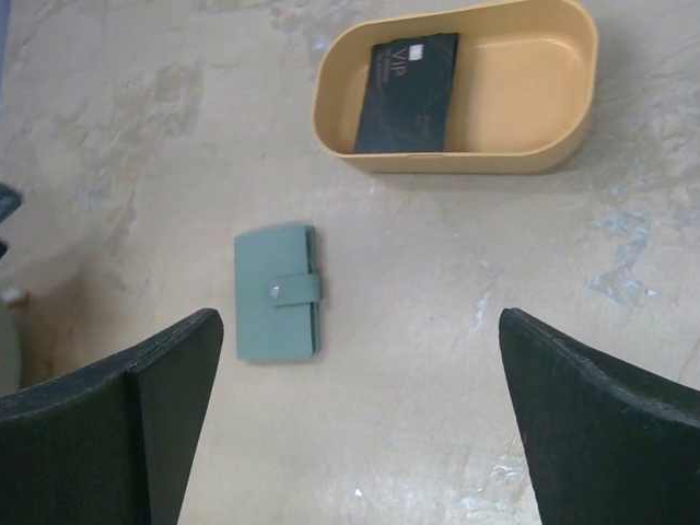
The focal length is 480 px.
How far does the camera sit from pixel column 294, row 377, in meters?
roughly 0.382 meters
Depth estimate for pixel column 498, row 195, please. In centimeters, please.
roughly 32.3 centimeters
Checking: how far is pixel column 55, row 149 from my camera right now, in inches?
roughly 23.2 inches
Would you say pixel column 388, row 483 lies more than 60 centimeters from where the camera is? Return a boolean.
false
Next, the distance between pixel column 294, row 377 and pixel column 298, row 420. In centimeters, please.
roughly 3.3 centimeters
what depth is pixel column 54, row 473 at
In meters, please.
roughly 0.071 meters
